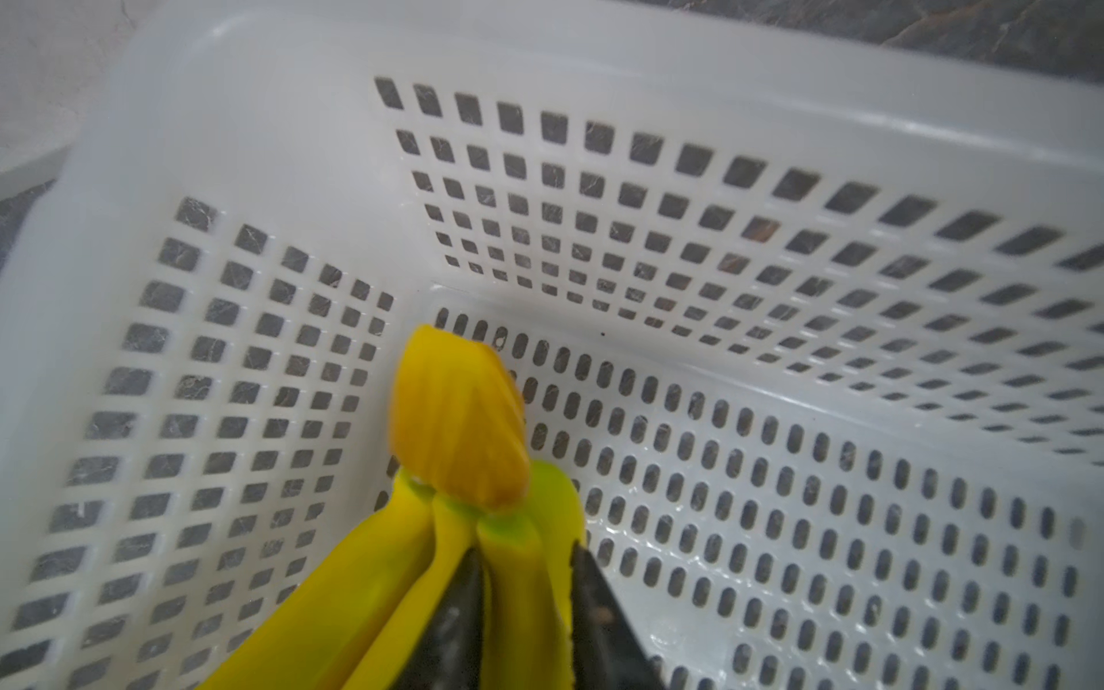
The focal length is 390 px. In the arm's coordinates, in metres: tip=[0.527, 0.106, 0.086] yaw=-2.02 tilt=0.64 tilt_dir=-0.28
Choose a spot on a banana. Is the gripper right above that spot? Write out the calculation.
Banana: pixel (434, 585)
Going straight down, the gripper lands at: (534, 565)
Offset right in the picture ≈ -0.019 m
Offset up in the picture ≈ 0.001 m
Picture right, in the arm's axes = (cos(yaw), sin(yaw)) = (cos(-2.02), sin(-2.02)) = (-0.434, -0.901)
Picture up, in the arm's axes = (-sin(yaw), cos(yaw)) = (0.901, -0.434)
Move = offset right × picture right + offset up × picture up = -0.019 × (-0.434, -0.901) + 0.001 × (0.901, -0.434) = (0.009, 0.017) m
Target = tip + move = (0.527, 0.106) + (0.009, 0.017) = (0.536, 0.123) m
Distance to move = √(0.009² + 0.017²) = 0.019 m
Lined up (within 0.02 m)? 0.019 < 0.02, so yes
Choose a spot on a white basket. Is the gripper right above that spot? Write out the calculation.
White basket: pixel (765, 240)
Going straight down, the gripper lands at: (534, 565)
Offset right in the picture ≈ 0.056 m
Offset up in the picture ≈ 0.073 m
Picture right, in the arm's axes = (cos(yaw), sin(yaw)) = (cos(-2.02), sin(-2.02)) = (-0.434, -0.901)
Picture up, in the arm's axes = (-sin(yaw), cos(yaw)) = (0.901, -0.434)
Move = offset right × picture right + offset up × picture up = 0.056 × (-0.434, -0.901) + 0.073 × (0.901, -0.434) = (0.041, -0.082) m
Target = tip + move = (0.527, 0.106) + (0.041, -0.082) = (0.568, 0.024) m
Distance to move = √(0.041² + (-0.082)²) = 0.092 m
Lined up (within 0.02 m)? 0.092 ≥ 0.02, so no
